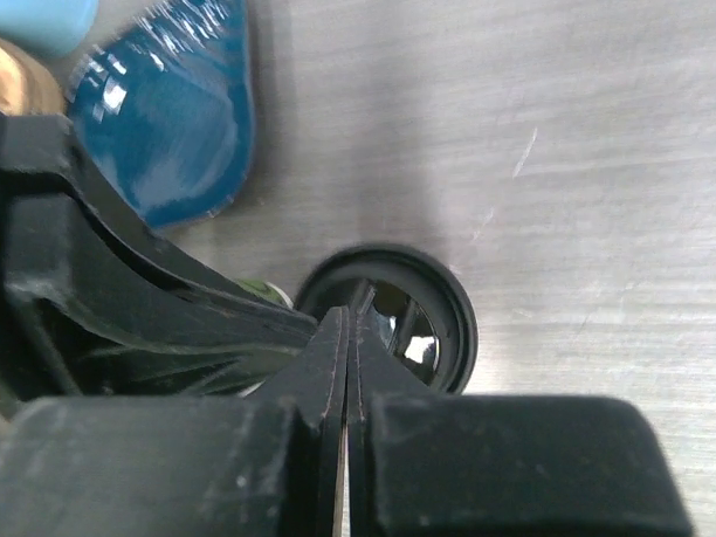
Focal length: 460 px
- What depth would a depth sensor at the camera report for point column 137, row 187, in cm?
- 33.7 cm
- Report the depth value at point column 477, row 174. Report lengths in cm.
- 28.3 cm
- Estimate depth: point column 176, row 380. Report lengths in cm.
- 14.7 cm
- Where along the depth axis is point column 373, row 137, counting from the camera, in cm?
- 30.1 cm
